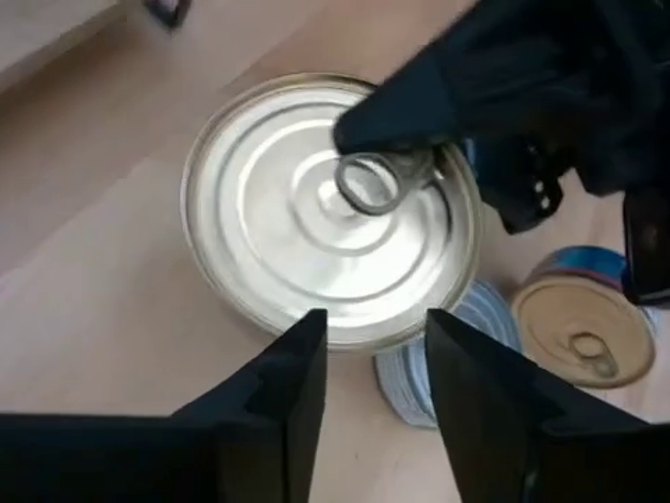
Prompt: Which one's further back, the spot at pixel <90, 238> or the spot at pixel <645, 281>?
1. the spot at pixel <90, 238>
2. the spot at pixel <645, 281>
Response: 1. the spot at pixel <90, 238>

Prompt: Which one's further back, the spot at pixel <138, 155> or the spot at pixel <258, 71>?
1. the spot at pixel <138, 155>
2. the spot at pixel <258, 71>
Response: 2. the spot at pixel <258, 71>

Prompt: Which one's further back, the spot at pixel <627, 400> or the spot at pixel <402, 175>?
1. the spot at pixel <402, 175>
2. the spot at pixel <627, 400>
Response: 2. the spot at pixel <627, 400>

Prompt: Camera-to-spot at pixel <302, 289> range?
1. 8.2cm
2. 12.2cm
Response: 2. 12.2cm

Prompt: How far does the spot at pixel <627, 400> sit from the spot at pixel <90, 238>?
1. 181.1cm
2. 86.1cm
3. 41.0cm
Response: 3. 41.0cm

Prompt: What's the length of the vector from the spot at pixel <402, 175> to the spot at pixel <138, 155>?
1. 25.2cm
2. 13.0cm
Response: 2. 13.0cm

